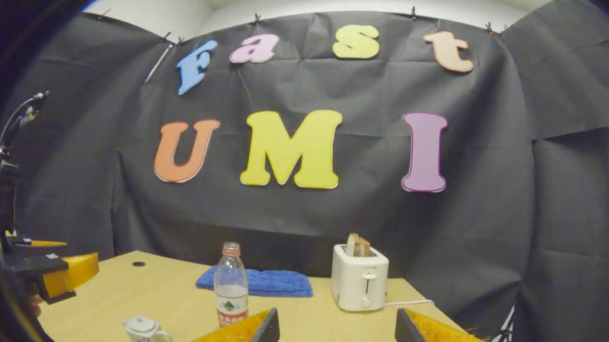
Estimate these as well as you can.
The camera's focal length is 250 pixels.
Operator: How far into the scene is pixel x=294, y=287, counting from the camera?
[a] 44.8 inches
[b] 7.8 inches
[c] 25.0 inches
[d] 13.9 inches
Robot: [c]
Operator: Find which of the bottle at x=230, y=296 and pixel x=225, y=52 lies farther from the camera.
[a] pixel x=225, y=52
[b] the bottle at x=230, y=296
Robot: [a]
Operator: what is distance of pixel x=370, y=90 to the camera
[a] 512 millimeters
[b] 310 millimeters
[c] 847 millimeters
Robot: [c]
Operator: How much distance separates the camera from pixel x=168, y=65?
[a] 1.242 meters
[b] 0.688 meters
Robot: [a]
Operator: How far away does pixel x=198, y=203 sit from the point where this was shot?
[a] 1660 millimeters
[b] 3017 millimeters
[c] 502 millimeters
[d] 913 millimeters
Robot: [d]
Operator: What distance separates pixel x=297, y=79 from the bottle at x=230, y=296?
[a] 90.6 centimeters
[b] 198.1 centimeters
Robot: [a]
